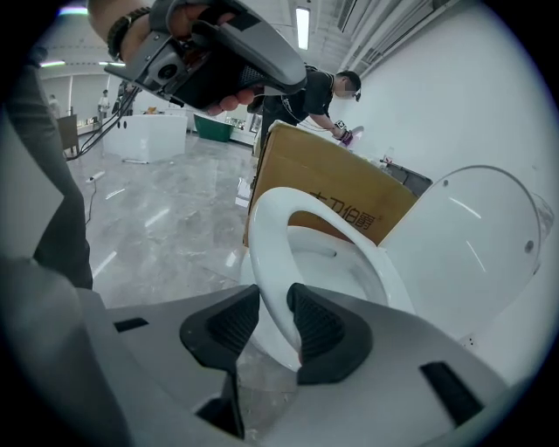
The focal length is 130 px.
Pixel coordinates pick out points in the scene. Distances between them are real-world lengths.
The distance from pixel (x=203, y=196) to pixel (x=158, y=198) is 0.357 m.
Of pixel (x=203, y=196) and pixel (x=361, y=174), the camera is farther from pixel (x=203, y=196).
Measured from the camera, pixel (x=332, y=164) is 0.454 m away.
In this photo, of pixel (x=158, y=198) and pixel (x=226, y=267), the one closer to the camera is pixel (x=226, y=267).
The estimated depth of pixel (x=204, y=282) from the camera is 0.509 m.
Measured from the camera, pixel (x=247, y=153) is 2.979 m away.
